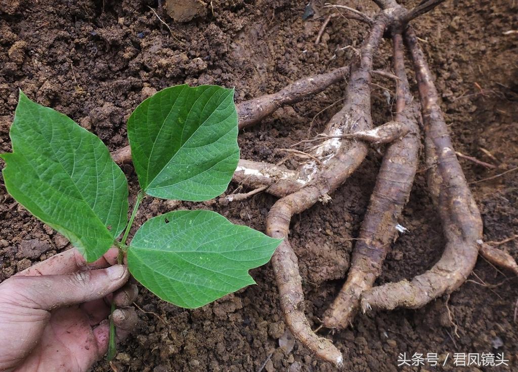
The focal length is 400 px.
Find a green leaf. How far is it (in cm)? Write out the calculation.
Pixel: (196, 256)
Endpoints: (128, 260), (272, 253)
Apparent size = √((272 - 128)² + (260 - 253)²) = 144 px
True size ≈ 8.8 cm
Distance from the camera = focal length · true size / apparent size = 400 · 8.8 / 144 = 24.4 cm
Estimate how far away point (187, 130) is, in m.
0.256
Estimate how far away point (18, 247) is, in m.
0.334
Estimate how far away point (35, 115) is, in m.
0.215
